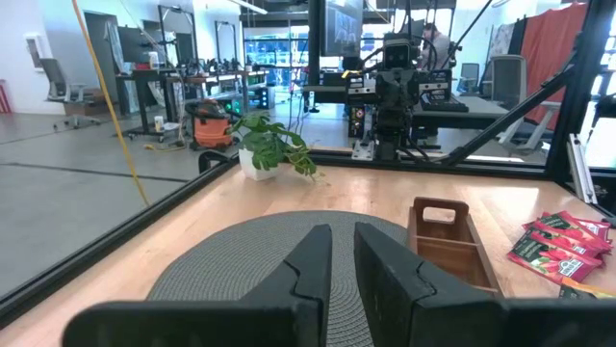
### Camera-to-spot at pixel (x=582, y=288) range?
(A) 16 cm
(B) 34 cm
B

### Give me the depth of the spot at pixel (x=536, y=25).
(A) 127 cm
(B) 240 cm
B

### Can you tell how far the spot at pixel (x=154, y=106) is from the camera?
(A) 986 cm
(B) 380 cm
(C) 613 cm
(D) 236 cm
B

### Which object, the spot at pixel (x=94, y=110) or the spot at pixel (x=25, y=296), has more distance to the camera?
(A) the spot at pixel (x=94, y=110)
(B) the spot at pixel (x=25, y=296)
A

